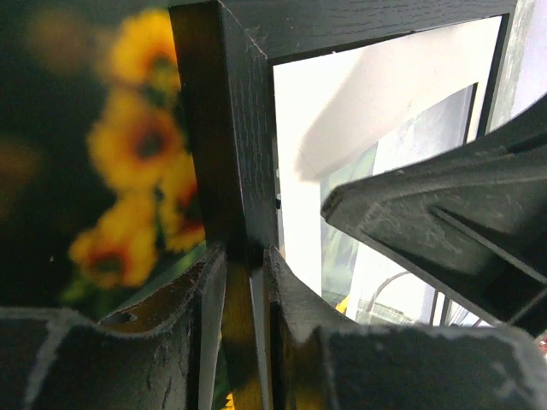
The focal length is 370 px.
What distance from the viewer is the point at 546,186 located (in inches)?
5.07

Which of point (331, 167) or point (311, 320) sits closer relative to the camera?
point (311, 320)

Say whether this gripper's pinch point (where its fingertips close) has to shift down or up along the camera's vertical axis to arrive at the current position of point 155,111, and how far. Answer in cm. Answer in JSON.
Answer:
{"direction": "up", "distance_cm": 5.0}

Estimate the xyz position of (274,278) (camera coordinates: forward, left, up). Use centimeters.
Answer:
(10.3, 0.0, -2.1)

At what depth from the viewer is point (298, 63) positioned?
0.144m

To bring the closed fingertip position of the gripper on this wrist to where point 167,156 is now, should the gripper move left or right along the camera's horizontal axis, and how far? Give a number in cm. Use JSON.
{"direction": "left", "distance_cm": 2.6}

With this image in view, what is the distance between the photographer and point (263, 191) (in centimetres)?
14.3

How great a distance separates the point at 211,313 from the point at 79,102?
0.072 m

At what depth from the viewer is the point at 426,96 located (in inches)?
10.75

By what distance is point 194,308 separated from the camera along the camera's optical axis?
0.275ft

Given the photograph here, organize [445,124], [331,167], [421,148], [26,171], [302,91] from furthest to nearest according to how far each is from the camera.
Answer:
1. [445,124]
2. [421,148]
3. [331,167]
4. [302,91]
5. [26,171]

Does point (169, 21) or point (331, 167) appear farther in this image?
point (331, 167)

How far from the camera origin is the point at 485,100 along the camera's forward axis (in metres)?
0.418

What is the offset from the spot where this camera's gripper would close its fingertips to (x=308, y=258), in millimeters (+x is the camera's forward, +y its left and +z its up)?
(69, -33, -13)

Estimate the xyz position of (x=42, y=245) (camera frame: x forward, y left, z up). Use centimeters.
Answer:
(10.6, 6.9, -1.2)

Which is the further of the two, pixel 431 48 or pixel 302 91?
pixel 431 48

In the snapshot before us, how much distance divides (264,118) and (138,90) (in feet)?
0.141

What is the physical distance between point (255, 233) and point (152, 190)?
0.042m

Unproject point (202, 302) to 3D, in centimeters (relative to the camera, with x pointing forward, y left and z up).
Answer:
(9.1, 1.8, -2.4)

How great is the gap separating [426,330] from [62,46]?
0.358ft

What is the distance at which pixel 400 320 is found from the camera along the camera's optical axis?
42.1cm

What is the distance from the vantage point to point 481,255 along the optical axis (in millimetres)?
142

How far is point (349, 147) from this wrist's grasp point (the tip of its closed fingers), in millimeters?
97

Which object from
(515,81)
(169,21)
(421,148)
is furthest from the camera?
(515,81)

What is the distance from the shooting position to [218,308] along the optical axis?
0.409ft

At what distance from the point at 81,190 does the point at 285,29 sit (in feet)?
0.293

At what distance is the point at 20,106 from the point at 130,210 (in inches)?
1.80
